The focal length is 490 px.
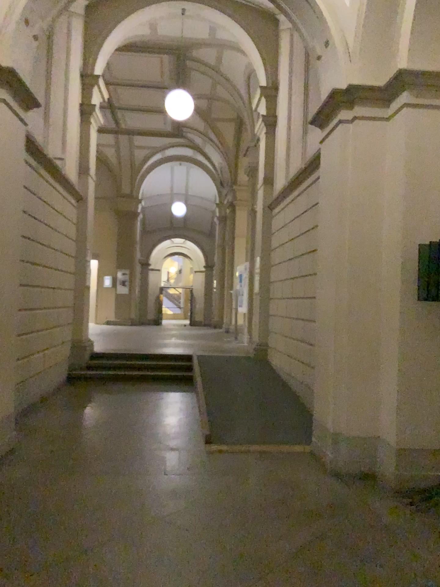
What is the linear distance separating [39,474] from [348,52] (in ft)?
13.4

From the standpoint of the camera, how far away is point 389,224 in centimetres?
365

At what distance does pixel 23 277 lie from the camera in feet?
14.8

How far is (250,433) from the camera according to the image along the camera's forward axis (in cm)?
478

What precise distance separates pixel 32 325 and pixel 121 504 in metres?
2.38

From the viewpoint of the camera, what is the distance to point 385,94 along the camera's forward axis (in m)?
3.77

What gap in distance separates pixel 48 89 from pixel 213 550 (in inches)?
170

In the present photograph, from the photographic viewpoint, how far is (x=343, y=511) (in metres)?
3.18

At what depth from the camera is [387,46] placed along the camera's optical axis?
388 cm

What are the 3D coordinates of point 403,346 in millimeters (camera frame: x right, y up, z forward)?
(1342, -431, 3566)

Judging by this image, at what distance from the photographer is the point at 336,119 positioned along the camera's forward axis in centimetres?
416

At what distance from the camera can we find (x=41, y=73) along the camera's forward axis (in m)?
4.57

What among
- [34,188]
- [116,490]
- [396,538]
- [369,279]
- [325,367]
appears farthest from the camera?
[34,188]

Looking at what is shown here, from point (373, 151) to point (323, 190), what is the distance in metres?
0.56

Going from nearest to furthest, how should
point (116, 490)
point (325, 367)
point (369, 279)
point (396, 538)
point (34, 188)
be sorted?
point (396, 538), point (116, 490), point (369, 279), point (325, 367), point (34, 188)

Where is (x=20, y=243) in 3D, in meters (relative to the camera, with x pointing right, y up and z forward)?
(-1.77, 0.39, 4.36)

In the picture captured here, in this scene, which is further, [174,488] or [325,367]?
[325,367]

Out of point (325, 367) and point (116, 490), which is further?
point (325, 367)

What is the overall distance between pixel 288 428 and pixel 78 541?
271cm

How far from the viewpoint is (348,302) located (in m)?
3.95

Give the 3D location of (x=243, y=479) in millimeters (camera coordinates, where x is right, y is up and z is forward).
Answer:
(179, -1440, 3670)

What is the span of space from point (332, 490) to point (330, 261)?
1.79m

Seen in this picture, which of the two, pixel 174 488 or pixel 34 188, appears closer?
pixel 174 488
